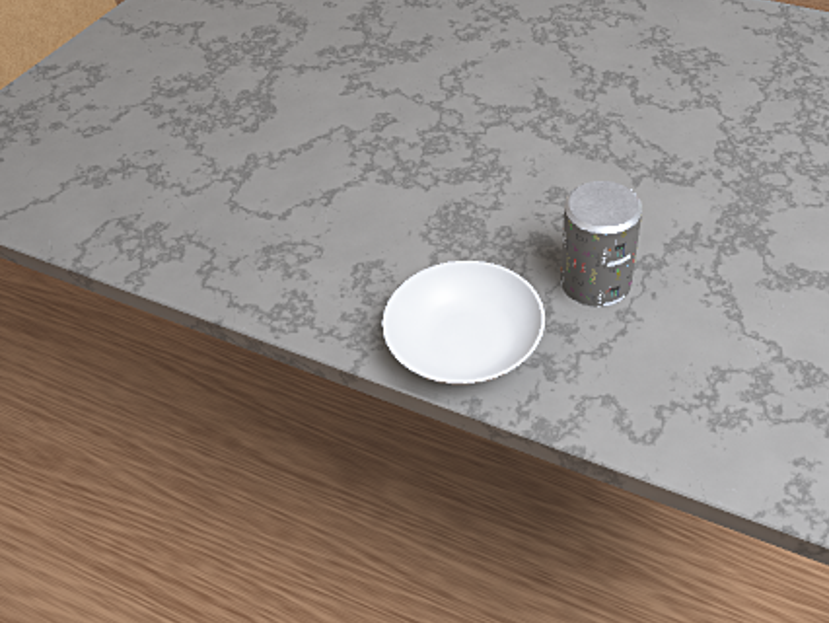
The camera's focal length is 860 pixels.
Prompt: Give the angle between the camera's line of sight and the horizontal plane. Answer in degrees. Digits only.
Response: 48

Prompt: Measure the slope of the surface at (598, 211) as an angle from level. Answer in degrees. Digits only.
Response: 0

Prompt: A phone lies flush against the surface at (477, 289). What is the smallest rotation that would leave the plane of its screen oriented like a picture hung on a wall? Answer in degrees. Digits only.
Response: 51

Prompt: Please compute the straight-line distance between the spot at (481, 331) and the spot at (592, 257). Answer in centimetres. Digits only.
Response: 13.2

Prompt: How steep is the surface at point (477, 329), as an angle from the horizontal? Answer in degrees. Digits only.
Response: 0

